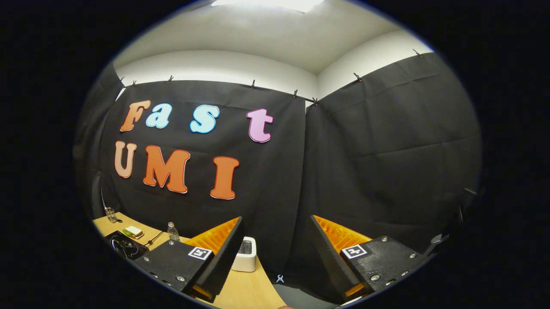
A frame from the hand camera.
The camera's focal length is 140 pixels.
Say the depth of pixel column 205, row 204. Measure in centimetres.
71.3 cm

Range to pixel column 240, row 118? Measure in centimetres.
85.5 cm

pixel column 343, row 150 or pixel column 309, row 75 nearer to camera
Pixel column 343, row 150

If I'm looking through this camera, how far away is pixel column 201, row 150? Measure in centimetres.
74.4 cm

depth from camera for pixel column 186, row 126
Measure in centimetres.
72.5 cm

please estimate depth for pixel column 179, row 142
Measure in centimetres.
69.9 cm

